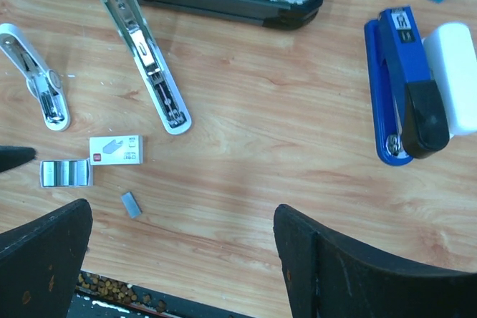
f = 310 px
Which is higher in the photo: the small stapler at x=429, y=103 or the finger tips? the small stapler at x=429, y=103
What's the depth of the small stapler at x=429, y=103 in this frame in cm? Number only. 25.9
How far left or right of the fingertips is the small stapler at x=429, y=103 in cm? right by 20.7
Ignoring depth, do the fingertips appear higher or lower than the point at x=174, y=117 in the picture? lower
